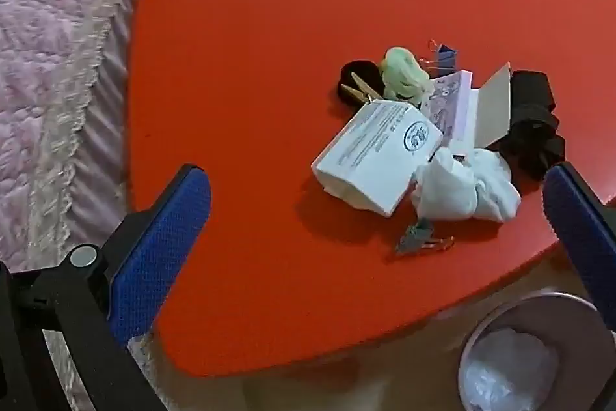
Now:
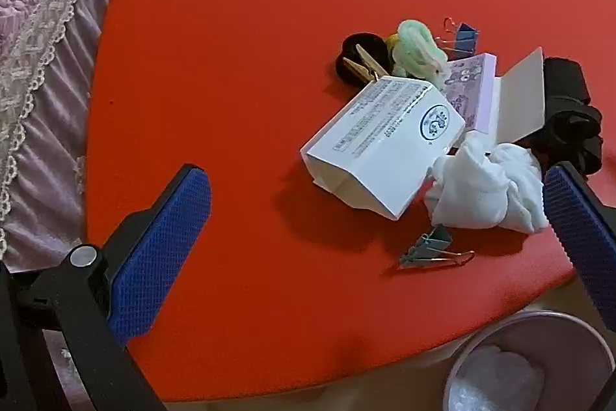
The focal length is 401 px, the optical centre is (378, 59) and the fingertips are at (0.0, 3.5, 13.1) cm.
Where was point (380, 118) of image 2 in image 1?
[371, 136]
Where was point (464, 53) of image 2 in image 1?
[445, 71]
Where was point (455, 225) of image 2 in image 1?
[434, 218]
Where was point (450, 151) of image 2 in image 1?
[430, 159]
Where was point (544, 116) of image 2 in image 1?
[509, 124]
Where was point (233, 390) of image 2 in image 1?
[258, 364]
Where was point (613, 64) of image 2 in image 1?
[584, 65]
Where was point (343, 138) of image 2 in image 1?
[343, 154]
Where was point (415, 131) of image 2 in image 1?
[400, 144]
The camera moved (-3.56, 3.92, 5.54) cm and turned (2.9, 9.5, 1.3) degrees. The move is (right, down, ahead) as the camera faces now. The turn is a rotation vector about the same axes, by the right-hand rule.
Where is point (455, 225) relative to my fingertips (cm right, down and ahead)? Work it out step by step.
Match in image 1: (434, 218)
Lens distortion: noticeable, but triangulation still works here
With the camera's turn undone = (434, 218) rotated by (-2.9, -9.5, -1.3) degrees = (371, 240)
Shift in x = 371 - 455 = -84 px
Pixels from centre = 371 - 378 = -7 px
Depth = (focal length * move right - pixels from centre * move ahead) / shift = (401 * (-3.56) - (-7) * 5.54) / (-84) = (-1427.56 - (-38.78)) / (-84) = -1388.78 / (-84) = 16.5 cm
Right of the camera: about 3.4 cm
Down from the camera: about 7.4 cm
From the fingertips = (right, down, depth) - fingertips = (3.4, 7.4, 16.5) - (0.0, 3.5, 13.1) = (3.4, 3.9, 3.4) cm
Between the fingers? no
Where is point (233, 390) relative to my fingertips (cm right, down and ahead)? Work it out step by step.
Match in image 1: (258, 364)
Lens distortion: too large to triangulate
Depth: about 13.0 cm
Right of the camera: about -6.8 cm
Down from the camera: about 15.5 cm
From the fingertips = (right, down, depth) - fingertips = (-6.8, 15.5, 13.0) - (0.0, 3.5, 13.1) = (-6.8, 12.0, -0.1) cm
Between the fingers? no
